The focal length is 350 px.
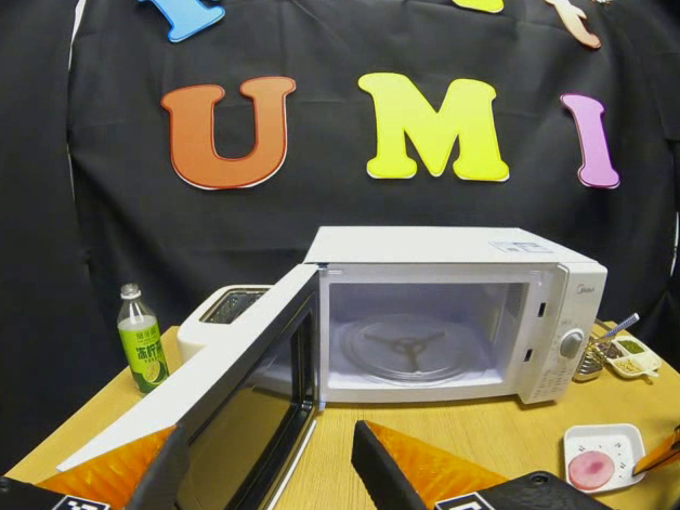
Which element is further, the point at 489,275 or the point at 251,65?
the point at 251,65

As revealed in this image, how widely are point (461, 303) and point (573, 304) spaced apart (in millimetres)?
231

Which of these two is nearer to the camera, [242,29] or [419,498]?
[419,498]

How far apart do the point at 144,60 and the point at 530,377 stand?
102.8 cm

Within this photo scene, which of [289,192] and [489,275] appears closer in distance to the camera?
[489,275]

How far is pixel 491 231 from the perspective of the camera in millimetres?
566

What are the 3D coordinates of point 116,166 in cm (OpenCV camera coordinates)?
(-48.1, -23.6, 62.6)

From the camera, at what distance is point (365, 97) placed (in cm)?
67.4

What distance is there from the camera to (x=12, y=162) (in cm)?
43.6

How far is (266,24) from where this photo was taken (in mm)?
625

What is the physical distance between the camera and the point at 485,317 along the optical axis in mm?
514

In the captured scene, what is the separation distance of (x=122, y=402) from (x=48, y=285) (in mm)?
381

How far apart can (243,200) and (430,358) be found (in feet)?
1.615

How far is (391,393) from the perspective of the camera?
433 mm

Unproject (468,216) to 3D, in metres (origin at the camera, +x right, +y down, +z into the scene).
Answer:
(0.284, -0.099, 0.723)

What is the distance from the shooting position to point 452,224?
2.384 feet

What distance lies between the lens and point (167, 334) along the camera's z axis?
611mm
